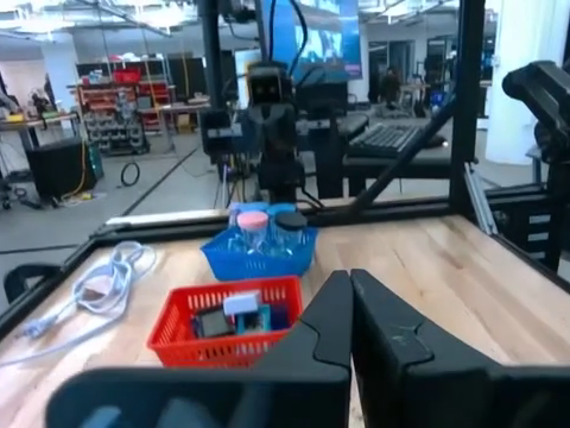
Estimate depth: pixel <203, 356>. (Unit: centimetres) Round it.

The depth is 38 centimetres.

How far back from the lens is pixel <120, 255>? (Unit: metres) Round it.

0.66 metres.

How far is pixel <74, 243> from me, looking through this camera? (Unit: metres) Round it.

Maybe 3.14 metres.

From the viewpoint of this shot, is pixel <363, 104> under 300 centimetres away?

yes

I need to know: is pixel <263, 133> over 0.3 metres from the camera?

yes

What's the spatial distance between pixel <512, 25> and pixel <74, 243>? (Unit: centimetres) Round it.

Best guess: 414 centimetres.

